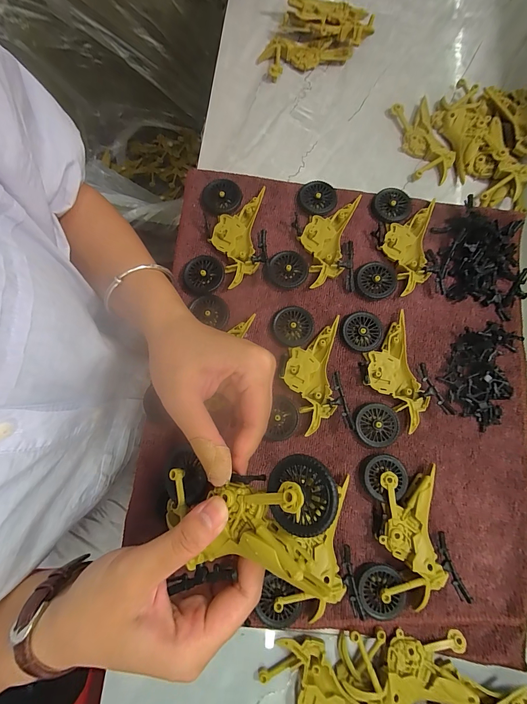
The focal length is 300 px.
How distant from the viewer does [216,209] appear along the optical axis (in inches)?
11.65

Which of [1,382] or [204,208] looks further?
[204,208]

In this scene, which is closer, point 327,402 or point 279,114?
point 327,402

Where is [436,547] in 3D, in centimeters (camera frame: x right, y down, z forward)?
(13.9, 15.7, 24.5)

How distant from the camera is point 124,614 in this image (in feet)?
0.48

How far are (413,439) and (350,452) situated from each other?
55mm

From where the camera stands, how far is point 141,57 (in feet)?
1.90

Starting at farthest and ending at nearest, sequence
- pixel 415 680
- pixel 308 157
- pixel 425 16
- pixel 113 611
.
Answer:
pixel 425 16 → pixel 308 157 → pixel 415 680 → pixel 113 611

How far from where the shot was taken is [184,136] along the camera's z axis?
29.32 inches

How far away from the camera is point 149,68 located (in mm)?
594

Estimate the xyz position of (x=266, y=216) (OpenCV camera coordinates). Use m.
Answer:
(0.003, -0.135, 0.304)

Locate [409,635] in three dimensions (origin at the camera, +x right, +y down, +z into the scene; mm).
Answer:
(116, 224, 242)

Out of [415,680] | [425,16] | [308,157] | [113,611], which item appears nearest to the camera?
[113,611]

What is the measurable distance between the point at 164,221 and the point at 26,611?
40.4 centimetres

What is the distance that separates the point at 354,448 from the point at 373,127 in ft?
1.12

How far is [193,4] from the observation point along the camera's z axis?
502 mm

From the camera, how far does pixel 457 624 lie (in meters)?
0.24

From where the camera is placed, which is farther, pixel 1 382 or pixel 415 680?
pixel 415 680

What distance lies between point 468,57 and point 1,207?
1.614 ft

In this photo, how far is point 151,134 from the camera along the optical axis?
752 mm

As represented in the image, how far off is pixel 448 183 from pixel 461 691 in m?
0.44

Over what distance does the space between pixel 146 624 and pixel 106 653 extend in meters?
0.02

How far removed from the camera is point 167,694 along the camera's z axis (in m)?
0.23
